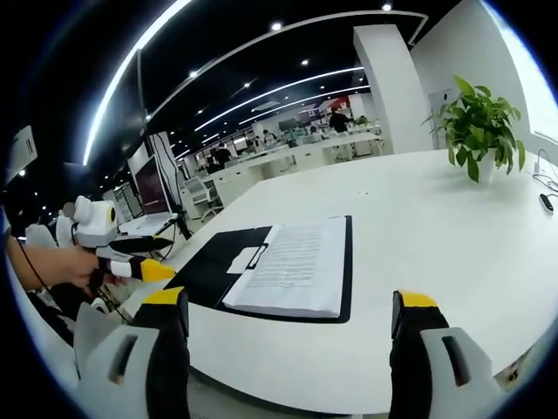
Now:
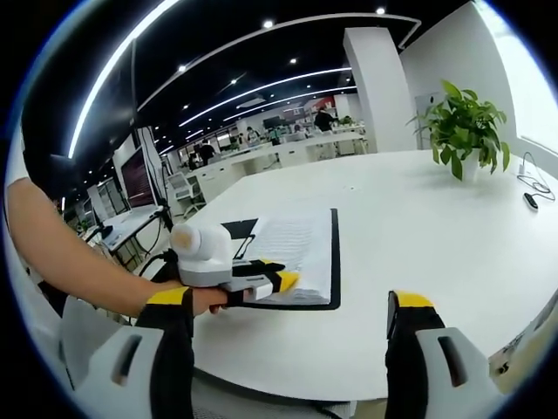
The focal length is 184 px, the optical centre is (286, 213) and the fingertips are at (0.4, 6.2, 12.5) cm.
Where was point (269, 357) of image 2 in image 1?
[275, 367]
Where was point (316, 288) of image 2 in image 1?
[326, 300]
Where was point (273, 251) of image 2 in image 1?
[284, 261]
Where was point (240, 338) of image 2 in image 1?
[248, 347]
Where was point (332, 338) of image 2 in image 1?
[339, 351]
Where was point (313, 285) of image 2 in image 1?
[322, 296]
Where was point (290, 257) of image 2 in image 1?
[300, 265]
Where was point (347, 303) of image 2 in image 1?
[356, 315]
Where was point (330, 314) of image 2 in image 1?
[339, 327]
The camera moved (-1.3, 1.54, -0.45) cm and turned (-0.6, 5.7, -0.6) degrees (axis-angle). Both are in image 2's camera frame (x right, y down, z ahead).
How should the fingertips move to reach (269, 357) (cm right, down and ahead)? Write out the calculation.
Match in image 1: (275, 367)
Lens distortion: large, but it has little effect on this depth
Without the rotation = (275, 367) rotated by (0.6, -5.7, 0.6) degrees = (255, 365)
Shift in x = 255 − 269 = -14 px
Pixels from centre = 255 − 286 = -31 px
Depth = (focal length × move right − pixels from centre × move ahead) / shift = (184 × (-1.3) − (-31) × (-0.45)) / (-14) = (-239.2 − 13.95) / (-14) = -253.15 / (-14) = 18.1 cm
Right of the camera ≈ -2.1 cm
Down from the camera ≈ 18.3 cm
From the fingertips = (right, down, depth) − fingertips = (-2.1, 18.3, 18.1) − (0.4, 6.2, 12.5) = (-2.5, 12.1, 5.6) cm
Would the fingertips close on that exact spot? no
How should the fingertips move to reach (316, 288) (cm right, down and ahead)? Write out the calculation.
Match in image 1: (326, 300)
Lens distortion: too large to triangulate
Depth by eye ≈ 26.4 cm
Right of the camera ≈ 4.7 cm
Down from the camera ≈ 11.5 cm
From the fingertips = (right, down, depth) − fingertips = (4.7, 11.5, 26.4) − (0.4, 6.2, 12.5) = (4.3, 5.3, 13.9) cm
Would the fingertips close on that exact spot? no
